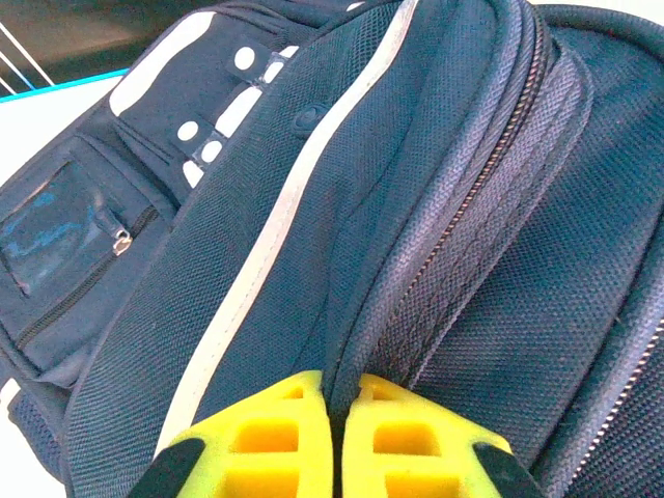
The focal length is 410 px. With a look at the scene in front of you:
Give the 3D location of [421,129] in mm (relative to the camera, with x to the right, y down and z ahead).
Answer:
(20, -26, 88)

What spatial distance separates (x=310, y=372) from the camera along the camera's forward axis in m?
0.089

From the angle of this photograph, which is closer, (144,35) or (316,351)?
(316,351)

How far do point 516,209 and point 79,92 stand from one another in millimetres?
437

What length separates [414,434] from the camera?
7.0 centimetres

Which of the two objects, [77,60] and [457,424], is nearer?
[457,424]

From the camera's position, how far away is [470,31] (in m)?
0.092

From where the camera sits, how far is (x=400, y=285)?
80 millimetres

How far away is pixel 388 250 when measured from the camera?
0.081 m

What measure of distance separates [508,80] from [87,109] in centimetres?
37.5

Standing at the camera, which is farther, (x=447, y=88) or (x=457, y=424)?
(x=447, y=88)

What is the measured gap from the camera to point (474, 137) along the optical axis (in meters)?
0.080

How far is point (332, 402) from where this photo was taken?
0.076 metres

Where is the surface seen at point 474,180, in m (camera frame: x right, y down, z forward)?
(0.029, -0.014, 0.083)

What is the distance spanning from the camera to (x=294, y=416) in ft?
0.232

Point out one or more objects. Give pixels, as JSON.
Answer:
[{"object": "backpack", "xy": [311, 208]}]

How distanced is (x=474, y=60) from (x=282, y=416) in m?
0.083
